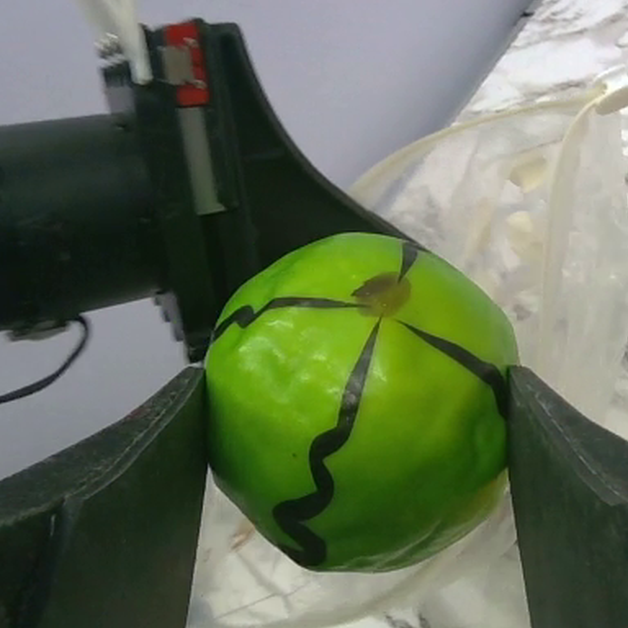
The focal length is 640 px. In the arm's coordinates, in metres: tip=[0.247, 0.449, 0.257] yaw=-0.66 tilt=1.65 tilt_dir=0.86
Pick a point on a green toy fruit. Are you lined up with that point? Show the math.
Green toy fruit: at (358, 362)
Going straight down, the gripper lands at: (364, 386)
Offset right in the image ≈ 0.014 m
Offset up in the image ≈ -0.013 m, after correcting for the viewing angle (in raw pixels, the point is above the landing spot)
Image right, in the arm's axes = (cos(yaw), sin(yaw)) = (cos(-0.66), sin(-0.66)) = (0.790, -0.613)
Image up, in the arm's axes = (-sin(yaw), cos(yaw)) = (0.613, 0.790)
Move = offset right * image right + offset up * image up = 0.014 * (0.790, -0.613) + (-0.013) * (0.613, 0.790) = (0.003, -0.019) m
Goal = tip + move = (0.247, 0.449) + (0.003, -0.019) = (0.250, 0.430) m
Length of the move = sqrt(0.003^2 + (-0.019)^2) = 0.019 m
Lined up (within 0.02 m)? 0.019 < 0.02, so yes
